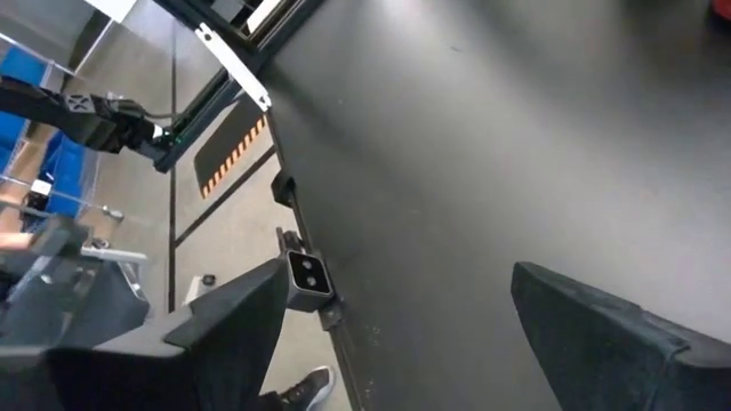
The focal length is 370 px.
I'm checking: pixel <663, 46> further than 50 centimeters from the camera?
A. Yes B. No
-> B
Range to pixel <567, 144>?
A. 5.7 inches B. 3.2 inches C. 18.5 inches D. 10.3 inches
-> D
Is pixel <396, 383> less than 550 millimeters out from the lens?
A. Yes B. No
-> A
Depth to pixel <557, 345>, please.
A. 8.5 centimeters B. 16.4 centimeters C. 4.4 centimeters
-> A
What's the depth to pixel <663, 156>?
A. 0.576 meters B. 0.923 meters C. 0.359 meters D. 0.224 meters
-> D
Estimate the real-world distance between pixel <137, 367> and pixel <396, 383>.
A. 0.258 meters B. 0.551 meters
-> A
